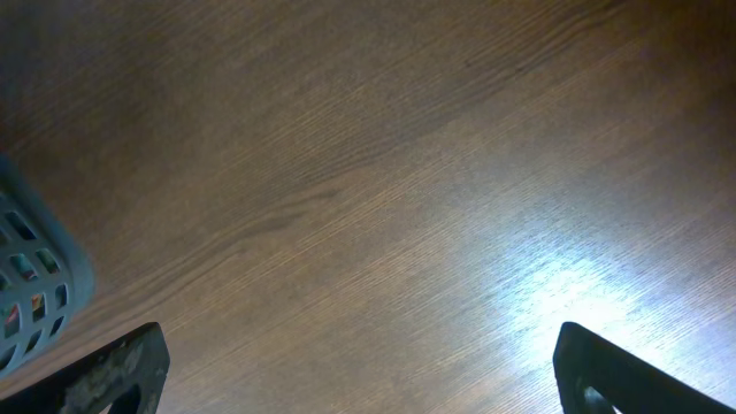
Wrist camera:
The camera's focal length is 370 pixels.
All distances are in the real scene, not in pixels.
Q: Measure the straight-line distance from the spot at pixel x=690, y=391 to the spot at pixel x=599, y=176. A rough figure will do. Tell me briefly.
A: Looks like 31 centimetres.
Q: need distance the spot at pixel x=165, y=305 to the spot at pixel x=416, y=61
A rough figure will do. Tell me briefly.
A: Best guess: 31 centimetres.
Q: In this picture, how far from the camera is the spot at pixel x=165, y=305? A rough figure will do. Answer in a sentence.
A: Its depth is about 33 centimetres.
